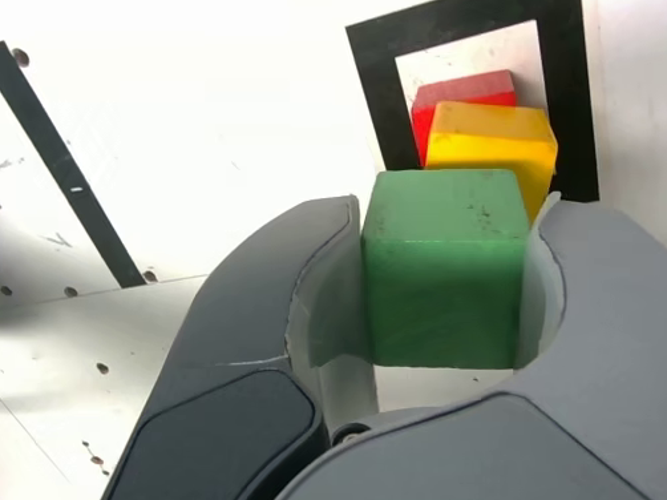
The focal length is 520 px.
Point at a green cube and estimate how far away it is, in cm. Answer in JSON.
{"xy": [444, 230], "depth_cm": 11.7}
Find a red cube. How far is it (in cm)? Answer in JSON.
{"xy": [490, 88], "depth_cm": 20.4}
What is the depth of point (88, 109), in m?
0.270
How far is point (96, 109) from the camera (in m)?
0.269
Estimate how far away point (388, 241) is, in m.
0.116
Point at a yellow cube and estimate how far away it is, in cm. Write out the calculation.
Location: (488, 137)
Edge pixels: (427, 147), (553, 168)
Span in pixels = sqrt((553 - 427)**2 + (168 - 147)**2) = 128 px
Actual span ~ 4.0 cm
Distance = focal length * actual span / span in pixels = 520 * 4.0 / 128 = 16.2 cm
